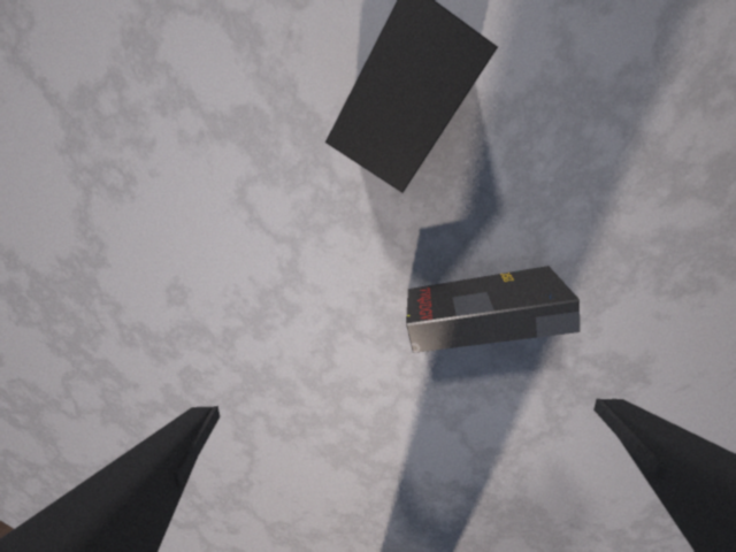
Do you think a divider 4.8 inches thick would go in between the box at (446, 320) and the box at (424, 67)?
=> no
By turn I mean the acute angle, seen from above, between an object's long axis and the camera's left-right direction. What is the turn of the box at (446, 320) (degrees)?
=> 14 deg
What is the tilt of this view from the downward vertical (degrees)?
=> 25 deg
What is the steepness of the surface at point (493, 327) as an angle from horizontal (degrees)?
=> 0 deg
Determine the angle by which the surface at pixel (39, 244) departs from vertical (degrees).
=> 90 deg
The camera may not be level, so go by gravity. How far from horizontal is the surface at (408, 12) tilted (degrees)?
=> 0 deg
